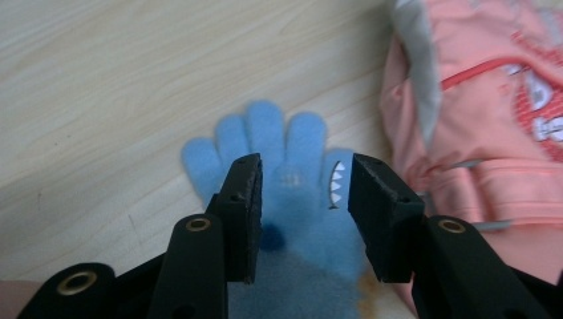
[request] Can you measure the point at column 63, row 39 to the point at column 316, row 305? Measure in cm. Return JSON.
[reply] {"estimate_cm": 22.1}
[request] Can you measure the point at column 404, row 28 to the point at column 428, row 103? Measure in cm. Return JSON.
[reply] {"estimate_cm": 3.7}
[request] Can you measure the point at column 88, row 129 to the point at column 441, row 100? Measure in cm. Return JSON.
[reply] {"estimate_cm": 18.0}
